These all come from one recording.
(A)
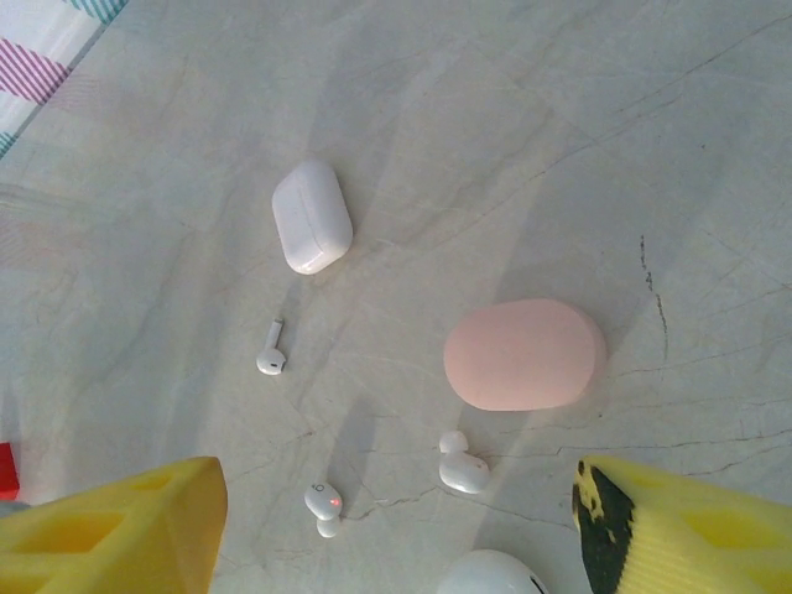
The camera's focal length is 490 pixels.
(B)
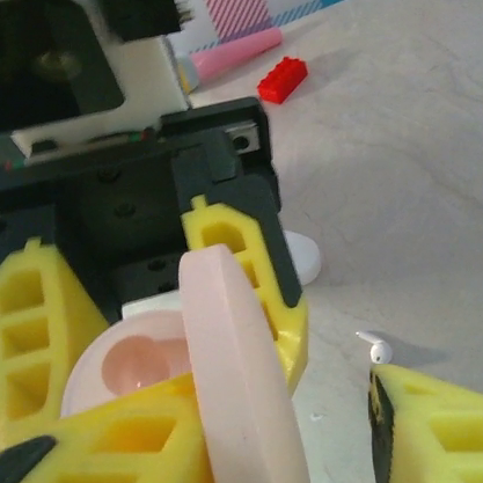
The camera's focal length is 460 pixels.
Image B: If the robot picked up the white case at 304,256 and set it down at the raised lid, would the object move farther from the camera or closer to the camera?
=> closer
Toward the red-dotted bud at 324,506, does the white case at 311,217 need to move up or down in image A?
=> down
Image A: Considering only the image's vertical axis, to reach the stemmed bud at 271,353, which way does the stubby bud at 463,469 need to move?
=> up
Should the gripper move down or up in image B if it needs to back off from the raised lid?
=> down
